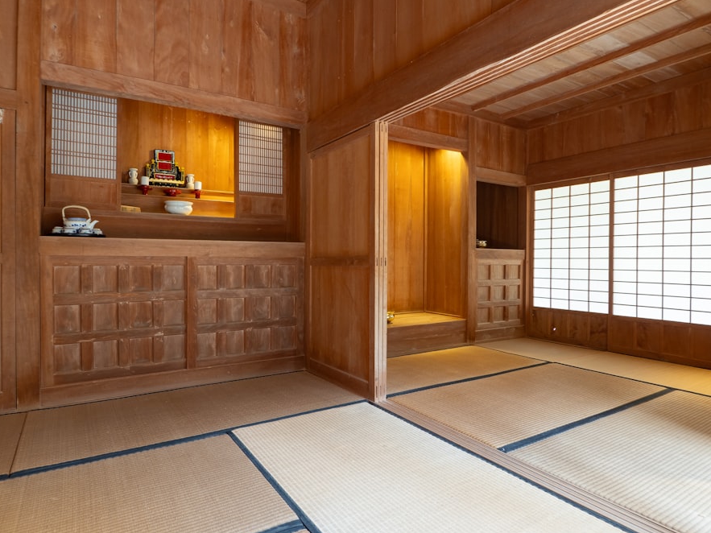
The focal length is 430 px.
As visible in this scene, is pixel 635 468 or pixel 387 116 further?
pixel 387 116

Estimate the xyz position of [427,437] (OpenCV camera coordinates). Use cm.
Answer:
(43, 103, 263)

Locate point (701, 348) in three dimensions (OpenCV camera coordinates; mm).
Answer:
(3518, 827, 4490)

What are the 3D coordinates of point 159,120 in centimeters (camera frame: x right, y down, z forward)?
(-228, -171, 494)

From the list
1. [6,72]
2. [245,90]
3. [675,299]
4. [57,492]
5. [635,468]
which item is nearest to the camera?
[57,492]

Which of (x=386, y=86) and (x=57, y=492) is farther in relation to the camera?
(x=386, y=86)

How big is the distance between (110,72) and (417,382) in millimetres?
3530

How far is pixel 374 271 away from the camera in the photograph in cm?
331

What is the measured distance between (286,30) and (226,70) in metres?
0.77

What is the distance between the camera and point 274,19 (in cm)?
400

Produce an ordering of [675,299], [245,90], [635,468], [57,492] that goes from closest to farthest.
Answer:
[57,492] < [635,468] < [245,90] < [675,299]

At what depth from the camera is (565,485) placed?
2080 mm

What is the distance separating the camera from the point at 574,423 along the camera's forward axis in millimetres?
2884

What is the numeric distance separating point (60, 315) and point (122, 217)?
105cm

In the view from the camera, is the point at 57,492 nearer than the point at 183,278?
Yes

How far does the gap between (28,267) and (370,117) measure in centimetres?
272

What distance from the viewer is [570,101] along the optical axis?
5265 mm

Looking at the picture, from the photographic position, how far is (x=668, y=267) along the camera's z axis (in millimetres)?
4744

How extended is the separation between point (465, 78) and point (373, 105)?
35.3 inches

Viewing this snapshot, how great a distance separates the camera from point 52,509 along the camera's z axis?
1.80 meters

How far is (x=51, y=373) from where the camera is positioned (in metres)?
3.13

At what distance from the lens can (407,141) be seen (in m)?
4.98

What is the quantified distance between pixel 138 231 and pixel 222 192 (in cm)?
151
